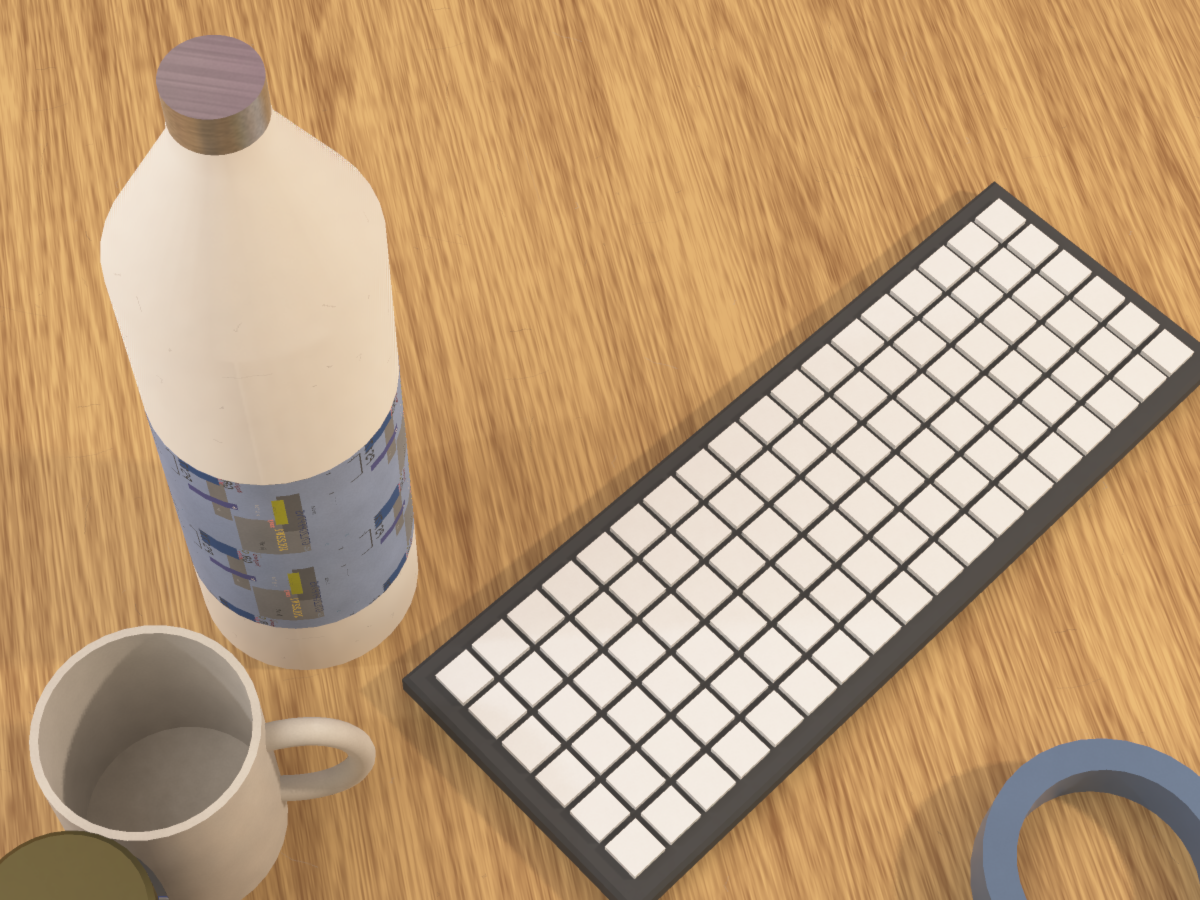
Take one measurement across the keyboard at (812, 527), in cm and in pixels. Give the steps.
Real size ≈ 13.0 cm
Edges: (710, 420), (924, 645)
Size in pixels = √((924 - 710)² + (645 - 420)²) = 311 px
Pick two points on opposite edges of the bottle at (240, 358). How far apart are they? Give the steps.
Real size ≈ 8.5 cm
Edges: (139, 390), (393, 311)
Size in pixels = √((393 - 139)² + (390 - 311)²) = 266 px
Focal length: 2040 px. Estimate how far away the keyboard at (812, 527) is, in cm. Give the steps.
Depth = focal length · real size / size in pixels = 2040 · 13.0 / 311 = 85.3 cm
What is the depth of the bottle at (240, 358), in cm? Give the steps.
Depth = focal length · real size / size in pixels = 2040 · 8.5 / 266 = 65.2 cm
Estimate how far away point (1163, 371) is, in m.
0.880
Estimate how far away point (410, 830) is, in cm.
78.3
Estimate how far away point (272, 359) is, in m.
0.613
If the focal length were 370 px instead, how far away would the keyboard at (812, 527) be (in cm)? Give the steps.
Depth = focal length · real size / size in pixels = 370 · 13.0 / 311 = 15.5 cm
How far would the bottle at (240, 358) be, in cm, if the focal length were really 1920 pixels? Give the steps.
Depth = focal length · real size / size in pixels = 1920 · 8.5 / 266 = 61.4 cm
